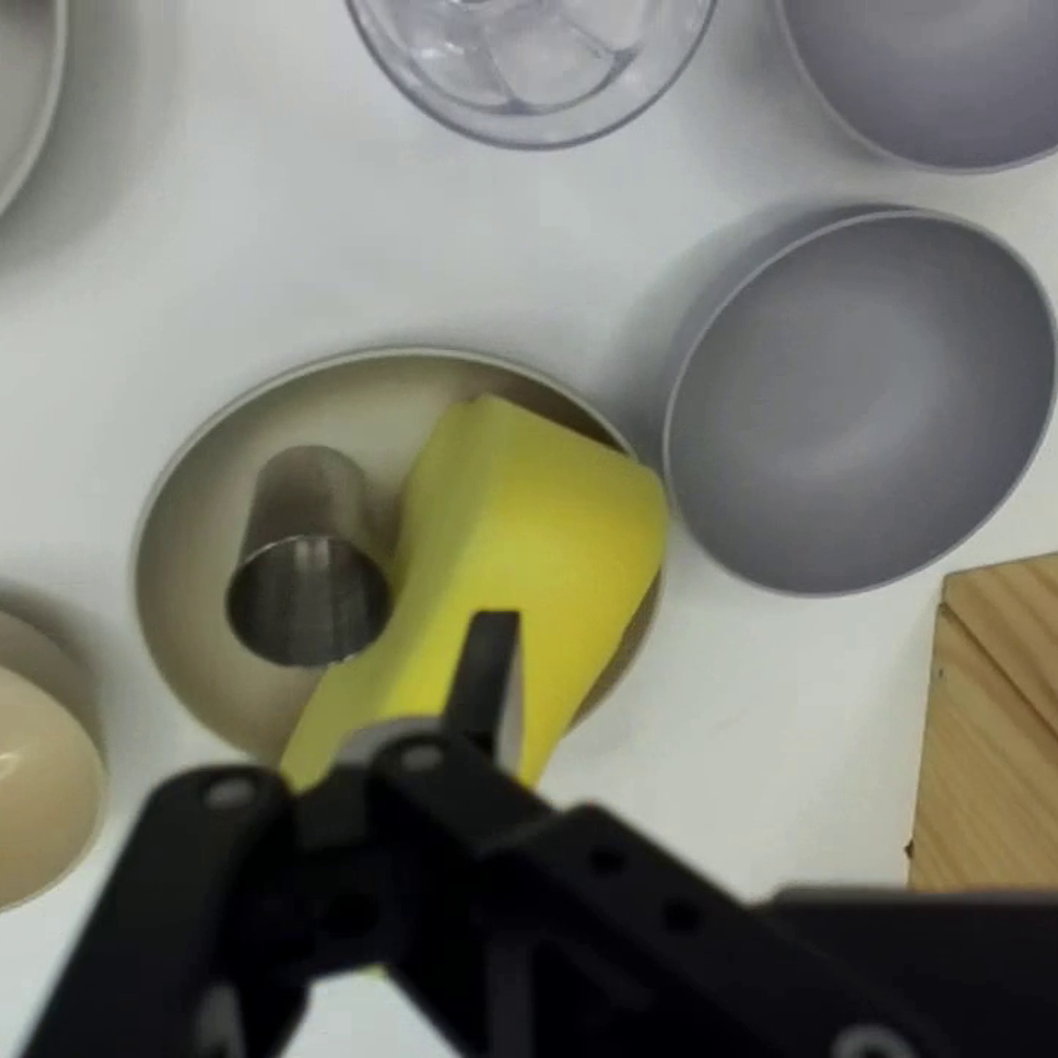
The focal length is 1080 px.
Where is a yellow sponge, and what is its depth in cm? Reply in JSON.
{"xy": [534, 509], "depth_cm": 36.3}
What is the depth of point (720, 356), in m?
0.485
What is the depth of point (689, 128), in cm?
43.3
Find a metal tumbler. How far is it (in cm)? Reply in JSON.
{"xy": [306, 597], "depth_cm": 41.4}
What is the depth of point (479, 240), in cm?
43.8
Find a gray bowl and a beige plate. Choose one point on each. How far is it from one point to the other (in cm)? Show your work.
Gray bowl: at (861, 398), depth ~ 51.2 cm
Beige plate: at (357, 401), depth ~ 45.0 cm
Offset across the image ~ 22.5 cm
Depth offset = 51.2 - 45.0 = 6.2 cm
Straight-line distance = sqrt(offset across the image**2 + depth offset**2) = sqrt(22.5**2 + 6.2**2) = 23.3 cm
